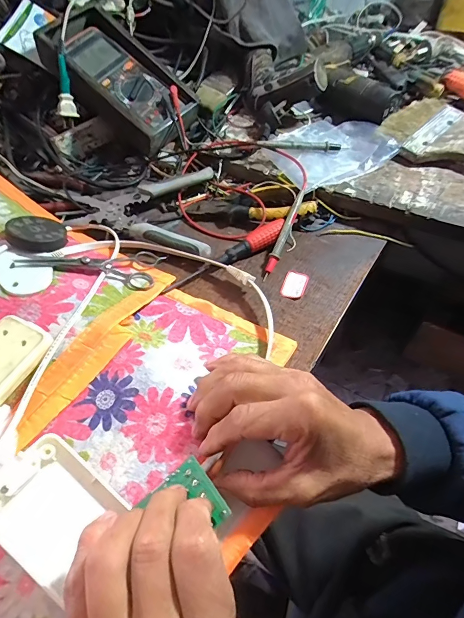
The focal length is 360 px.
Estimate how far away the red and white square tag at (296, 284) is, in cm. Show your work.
Opposite edges: (299, 272), (289, 299)
Actual size parallel to the image plane ≈ 3.1 cm
Size in pixels = sqrt((299 - 289)^2 + (299 - 272)^2) = 29 px
Distance from the camera = focal length * actual size / size in pixels = 360 * 3.1 / 29 = 38.5 cm
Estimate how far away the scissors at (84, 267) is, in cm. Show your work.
Opposite edges: (14, 257), (153, 282)
Actual size parallel to the image plane ≈ 14.9 cm
Size in pixels = sqrt((153 - 14)^2 + (282 - 257)^2) = 141 px
Distance from the camera = focal length * actual size / size in pixels = 360 * 14.9 / 141 = 38.0 cm
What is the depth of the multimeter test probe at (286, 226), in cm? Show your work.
Opposite edges: (306, 184), (264, 280)
Actual size parallel to the image plane ≈ 12.2 cm
Size in pixels = sqrt((306 - 264)^2 + (280 - 184)^2) = 105 px
Distance from the camera = focal length * actual size / size in pixels = 360 * 12.2 / 105 = 41.8 cm
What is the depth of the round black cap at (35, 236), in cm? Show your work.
Opposite edges: (4, 234), (67, 234)
Actual size parallel to the image plane ≈ 6.8 cm
Size in pixels = 67 - 4 = 63 px
Distance from the camera = focal length * actual size / size in pixels = 360 * 6.8 / 63 = 38.9 cm
